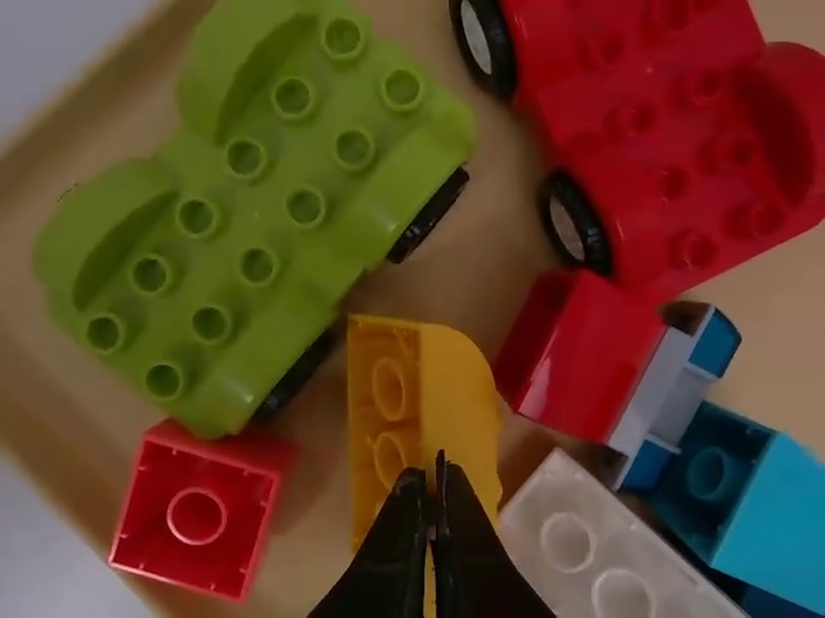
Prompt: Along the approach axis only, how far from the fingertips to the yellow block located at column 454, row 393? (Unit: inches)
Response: 0.4

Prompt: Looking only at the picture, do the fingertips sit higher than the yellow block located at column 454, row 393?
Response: no

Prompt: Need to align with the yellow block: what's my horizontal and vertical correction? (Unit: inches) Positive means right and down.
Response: +0.2, -0.6

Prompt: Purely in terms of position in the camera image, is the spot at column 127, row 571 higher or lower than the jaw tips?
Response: lower

